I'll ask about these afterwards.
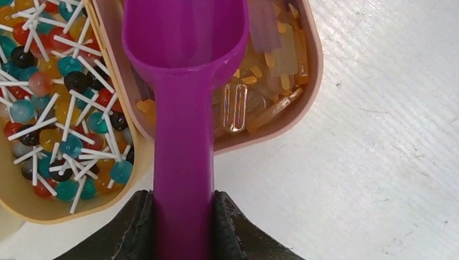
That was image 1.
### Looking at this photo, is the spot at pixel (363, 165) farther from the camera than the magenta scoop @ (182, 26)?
yes

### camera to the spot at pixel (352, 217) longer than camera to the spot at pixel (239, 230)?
yes

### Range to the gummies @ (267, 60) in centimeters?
about 19.9 cm

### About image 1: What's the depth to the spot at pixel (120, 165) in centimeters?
about 20.9 cm

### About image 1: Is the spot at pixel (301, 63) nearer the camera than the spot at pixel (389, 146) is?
yes

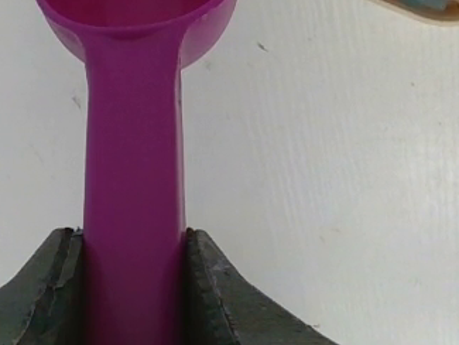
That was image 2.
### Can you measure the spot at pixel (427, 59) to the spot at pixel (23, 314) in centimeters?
about 32.4 cm

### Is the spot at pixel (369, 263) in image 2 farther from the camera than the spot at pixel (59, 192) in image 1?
yes

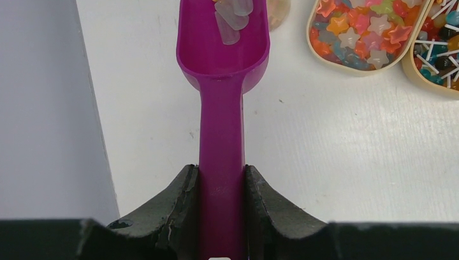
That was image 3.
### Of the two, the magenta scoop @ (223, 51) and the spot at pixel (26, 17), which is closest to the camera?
the magenta scoop @ (223, 51)

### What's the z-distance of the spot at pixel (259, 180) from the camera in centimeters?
about 11.6 cm

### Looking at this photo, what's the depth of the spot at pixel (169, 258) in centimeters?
about 6.1 cm

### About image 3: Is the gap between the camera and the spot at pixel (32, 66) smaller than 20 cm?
no

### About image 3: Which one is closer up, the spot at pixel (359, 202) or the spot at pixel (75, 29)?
the spot at pixel (359, 202)

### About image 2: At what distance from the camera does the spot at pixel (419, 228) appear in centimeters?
about 40.7 cm

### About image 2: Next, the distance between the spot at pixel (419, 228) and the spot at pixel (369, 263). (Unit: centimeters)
about 4.1 cm

